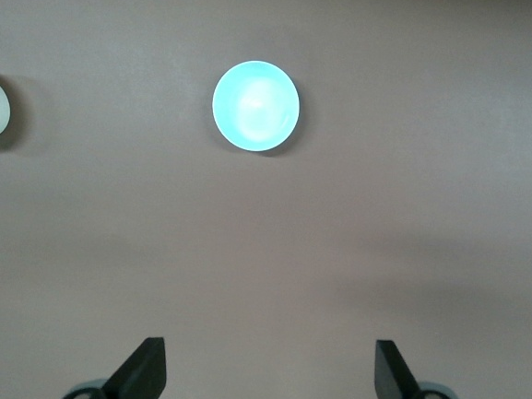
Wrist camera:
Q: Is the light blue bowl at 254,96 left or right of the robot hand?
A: I'd say left.
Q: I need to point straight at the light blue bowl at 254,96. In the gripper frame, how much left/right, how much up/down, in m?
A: Move 0.048 m left and 0.196 m up.
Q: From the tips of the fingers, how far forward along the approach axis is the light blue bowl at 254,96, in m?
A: Estimated 0.385 m.
